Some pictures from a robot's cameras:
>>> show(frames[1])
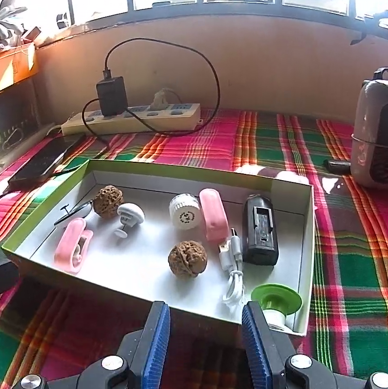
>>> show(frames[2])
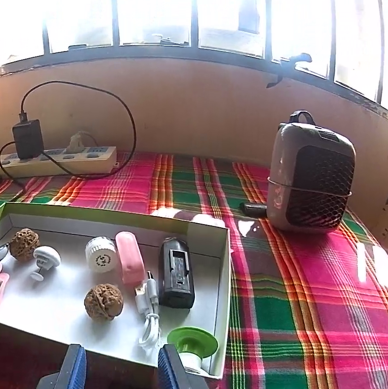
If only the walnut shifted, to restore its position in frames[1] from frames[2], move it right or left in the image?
right
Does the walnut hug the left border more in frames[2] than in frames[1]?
yes
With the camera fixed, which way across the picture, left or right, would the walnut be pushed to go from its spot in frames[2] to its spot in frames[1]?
right
